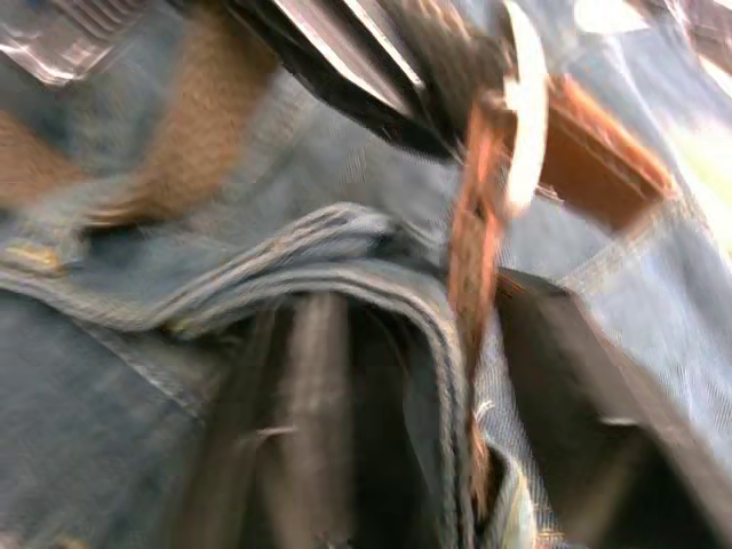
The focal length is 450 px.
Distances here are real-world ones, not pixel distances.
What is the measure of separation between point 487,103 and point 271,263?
0.05 metres

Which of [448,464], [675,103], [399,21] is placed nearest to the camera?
[448,464]

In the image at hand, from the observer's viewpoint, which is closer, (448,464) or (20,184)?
(448,464)

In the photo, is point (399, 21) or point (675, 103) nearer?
point (399, 21)

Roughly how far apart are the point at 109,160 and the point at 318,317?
0.273 feet

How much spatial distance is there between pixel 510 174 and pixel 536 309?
0.077 feet

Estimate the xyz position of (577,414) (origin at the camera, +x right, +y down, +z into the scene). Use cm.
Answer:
(2.9, 2.0, 6.1)

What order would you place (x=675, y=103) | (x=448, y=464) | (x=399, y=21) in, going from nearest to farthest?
1. (x=448, y=464)
2. (x=399, y=21)
3. (x=675, y=103)

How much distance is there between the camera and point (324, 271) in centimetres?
7.7

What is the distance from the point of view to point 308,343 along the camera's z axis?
0.218 ft

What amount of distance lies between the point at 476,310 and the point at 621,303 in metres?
0.13

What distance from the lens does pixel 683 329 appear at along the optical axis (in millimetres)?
178

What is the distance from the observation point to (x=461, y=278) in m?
0.08

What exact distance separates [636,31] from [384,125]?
0.32 m

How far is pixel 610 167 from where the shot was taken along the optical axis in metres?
0.09

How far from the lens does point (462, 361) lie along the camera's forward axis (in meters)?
0.07

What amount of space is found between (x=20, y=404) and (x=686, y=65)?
17.00 inches

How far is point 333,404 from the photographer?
2.56 inches

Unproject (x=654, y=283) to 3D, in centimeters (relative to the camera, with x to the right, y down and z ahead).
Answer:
(12.2, 0.5, 18.6)

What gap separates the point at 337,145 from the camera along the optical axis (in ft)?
0.50

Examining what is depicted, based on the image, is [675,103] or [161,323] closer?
[161,323]

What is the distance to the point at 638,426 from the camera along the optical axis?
0.06m

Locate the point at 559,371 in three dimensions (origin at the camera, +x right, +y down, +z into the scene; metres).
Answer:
(0.028, 0.015, 0.065)
